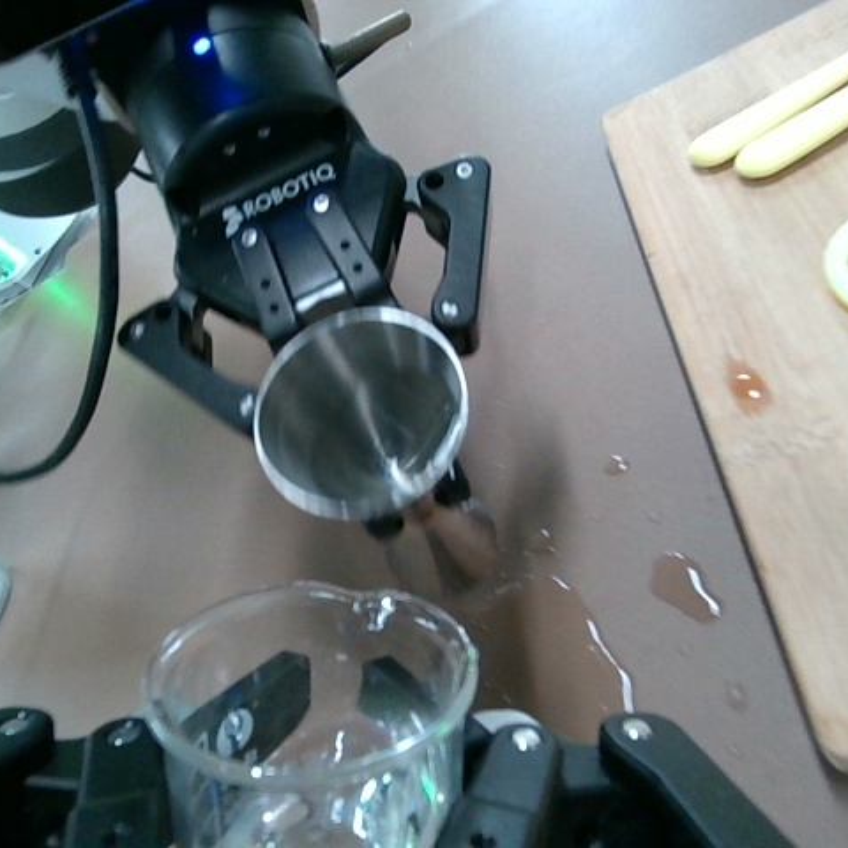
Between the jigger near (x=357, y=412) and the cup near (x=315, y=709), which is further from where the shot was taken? jigger
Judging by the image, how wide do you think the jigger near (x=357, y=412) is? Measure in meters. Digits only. 0.055
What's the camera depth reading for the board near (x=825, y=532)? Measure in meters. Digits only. 0.197
